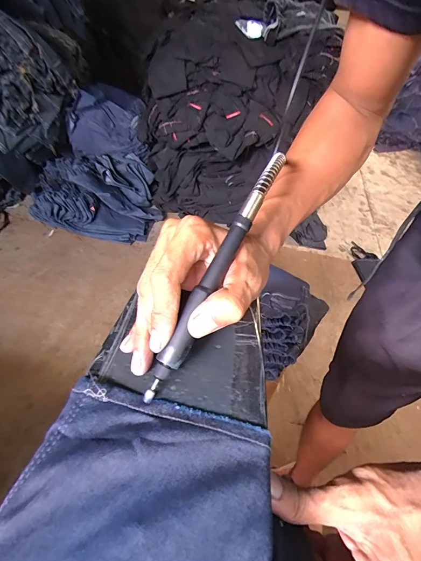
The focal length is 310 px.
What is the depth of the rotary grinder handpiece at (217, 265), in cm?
23.9
